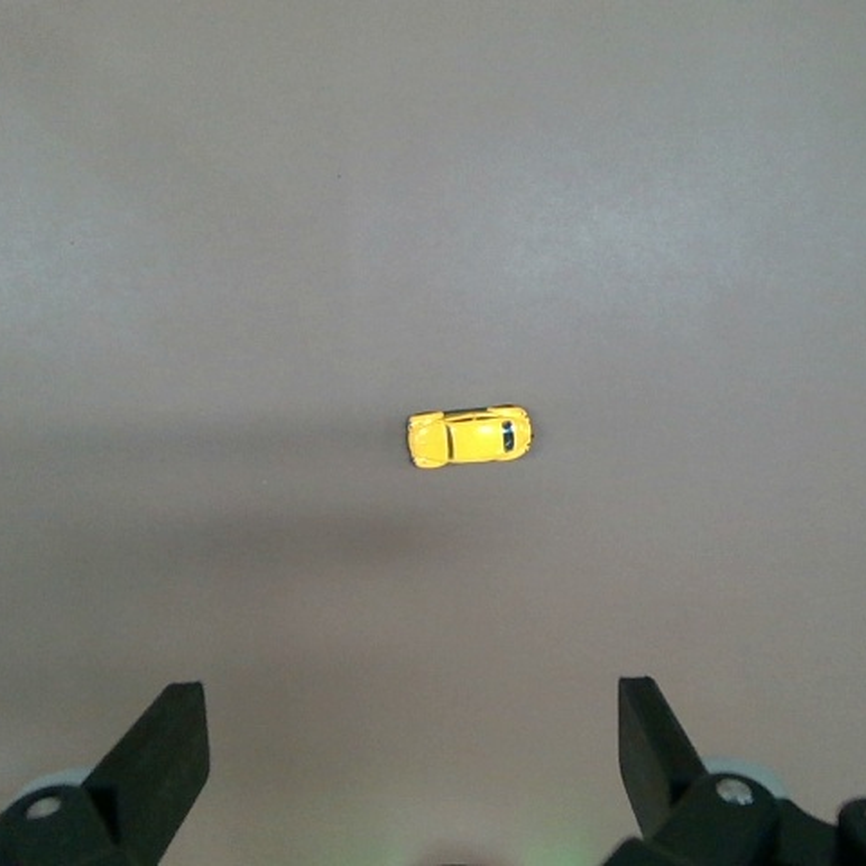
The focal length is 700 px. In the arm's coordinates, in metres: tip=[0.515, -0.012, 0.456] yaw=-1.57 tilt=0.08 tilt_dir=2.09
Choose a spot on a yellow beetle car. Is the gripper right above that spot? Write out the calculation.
Yellow beetle car: pixel (489, 433)
Spot straight below the gripper: (476, 429)
Error right in the image ≈ 0.011 m
Error up in the image ≈ -0.004 m
Image right, in the arm's axes = (cos(yaw), sin(yaw)) = (cos(-1.57), sin(-1.57)) = (0.001, -1.000)
Image up, in the arm's axes = (-sin(yaw), cos(yaw)) = (1.000, 0.001)
Move = error right × image right + error up × image up = 0.011 × (0.001, -1.000) + (-0.004) × (1.000, 0.001) = (-0.004, -0.011) m
New position = tip + move = (0.515, -0.012) + (-0.004, -0.011) = (0.511, -0.023) m
Length of the move = √((-0.004)² + (-0.011)²) = 0.012 m
Lined up (within 0.02 m)? 0.012 < 0.02, so yes
